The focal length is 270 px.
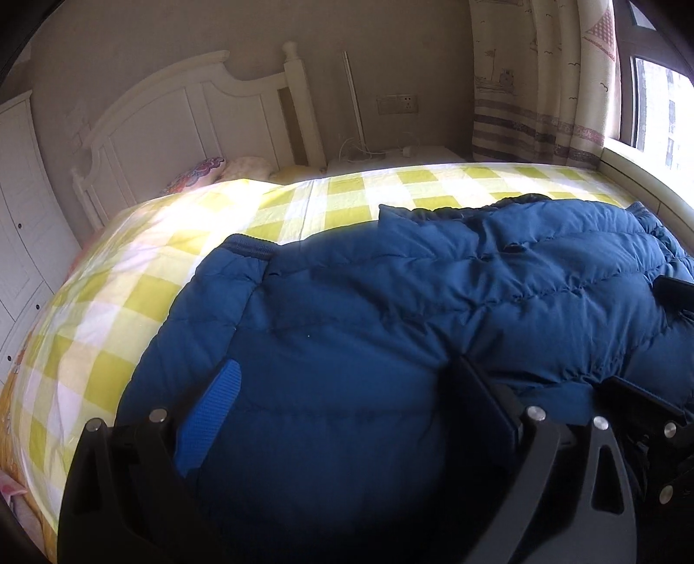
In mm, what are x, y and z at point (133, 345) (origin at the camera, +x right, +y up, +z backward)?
(-206, -58, -195)

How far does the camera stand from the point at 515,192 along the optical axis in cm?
31.3

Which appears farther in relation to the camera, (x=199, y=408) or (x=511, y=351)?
(x=511, y=351)

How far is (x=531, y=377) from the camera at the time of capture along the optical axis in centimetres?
8.9

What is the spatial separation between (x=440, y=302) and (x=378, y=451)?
74mm

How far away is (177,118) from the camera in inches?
32.80

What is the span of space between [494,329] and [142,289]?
32.6 cm

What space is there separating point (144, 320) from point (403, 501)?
10.83 inches

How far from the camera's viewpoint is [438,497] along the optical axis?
7.1cm

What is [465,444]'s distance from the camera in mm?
81

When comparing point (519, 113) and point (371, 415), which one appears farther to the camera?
point (519, 113)

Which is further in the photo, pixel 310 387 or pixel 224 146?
pixel 224 146

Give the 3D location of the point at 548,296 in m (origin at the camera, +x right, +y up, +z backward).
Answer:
(0.103, -0.006, -0.108)

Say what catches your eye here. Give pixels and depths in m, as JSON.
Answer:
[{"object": "bed", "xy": [130, 277], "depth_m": 0.243}]

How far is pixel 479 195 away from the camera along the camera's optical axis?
1.036ft

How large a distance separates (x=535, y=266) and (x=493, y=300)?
0.037m

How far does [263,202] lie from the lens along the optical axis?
408mm

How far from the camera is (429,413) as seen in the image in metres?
0.096
